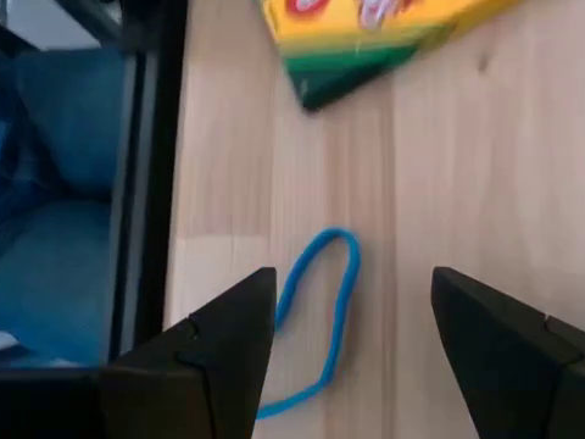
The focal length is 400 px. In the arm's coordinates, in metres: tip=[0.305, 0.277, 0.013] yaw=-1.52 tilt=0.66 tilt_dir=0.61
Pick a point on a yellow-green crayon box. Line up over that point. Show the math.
Yellow-green crayon box: pixel (390, 35)
Going straight down, the gripper lands at: (380, 285)
Offset right in the picture ≈ 0.009 m
Offset up in the picture ≈ 0.083 m
Picture right, in the arm's axes = (cos(yaw), sin(yaw)) = (cos(-1.52), sin(-1.52)) = (0.051, -0.999)
Picture up, in the arm's axes = (-sin(yaw), cos(yaw)) = (0.999, 0.051)
Move = offset right × picture right + offset up × picture up = 0.009 × (0.051, -0.999) + 0.083 × (0.999, 0.051) = (0.083, -0.005) m
New position = tip + move = (0.305, 0.277) + (0.083, -0.005) = (0.388, 0.272) m
Distance to move = √(0.083² + (-0.005)²) = 0.083 m
Already lined up (within 0.02 m)? 0.083 ≥ 0.02, so no
